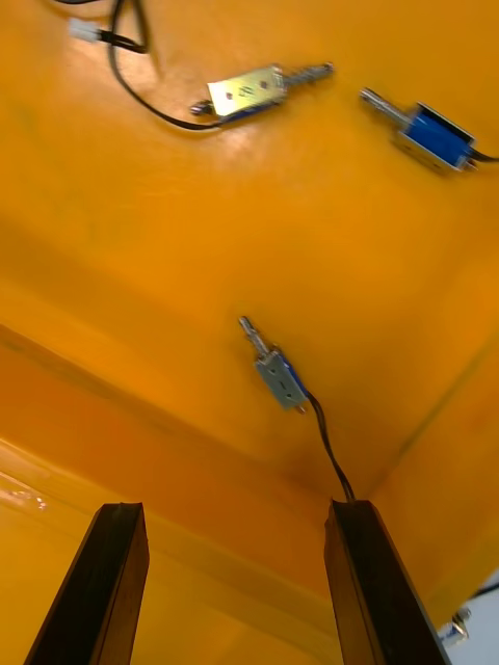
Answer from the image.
Distance of the spot at pixel (112,16) relative to the spot at pixel (229,652)? [inches] Answer: 14.4
Which of the spot at pixel (229,652) or the spot at pixel (62,498) is the shorter distance from the camera? Answer: spot at pixel (62,498)
Has the spot at pixel (167,619) got more than 5 inches of space between it and the camera? Answer: Yes.
Find the depth of the spot at pixel (225,395). [inches] Answer: 8.6
Estimate depth: the spot at pixel (94,310). [inches] Answer: 8.2
Distance from the spot at pixel (225,395) to the spot at pixel (167,619)? [inches] Answer: 6.5
